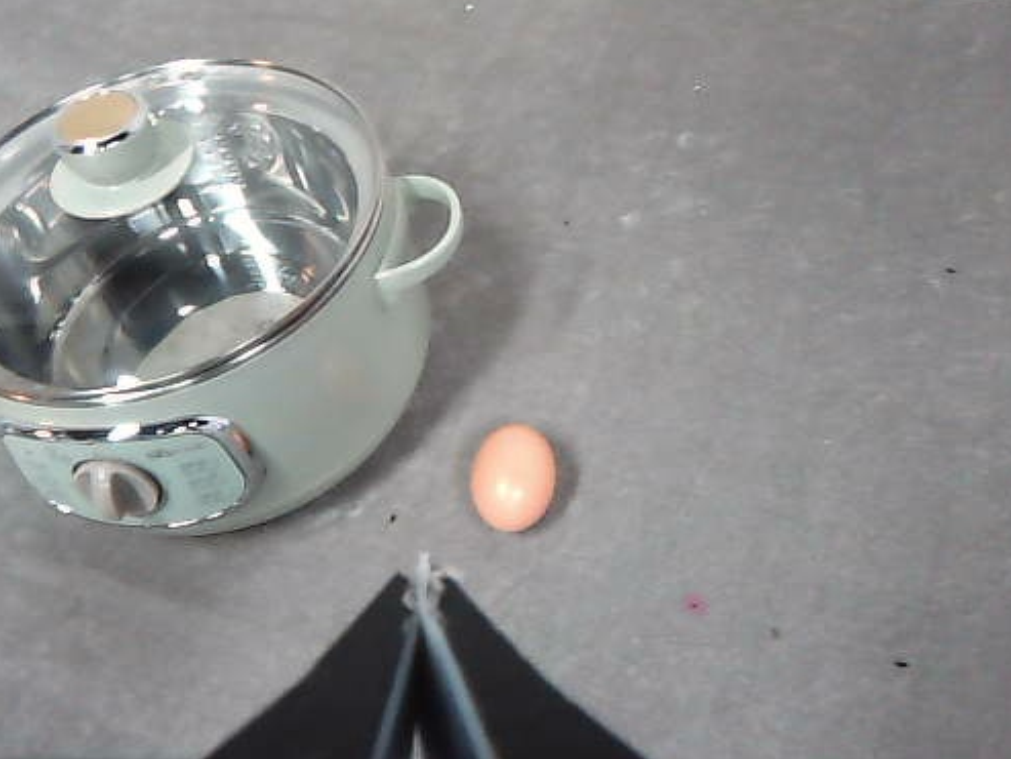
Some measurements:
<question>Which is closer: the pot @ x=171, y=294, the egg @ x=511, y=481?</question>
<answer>The egg</answer>
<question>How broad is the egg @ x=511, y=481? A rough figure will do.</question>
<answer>4 cm</answer>
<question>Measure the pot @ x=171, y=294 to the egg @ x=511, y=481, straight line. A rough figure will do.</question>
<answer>24 cm</answer>
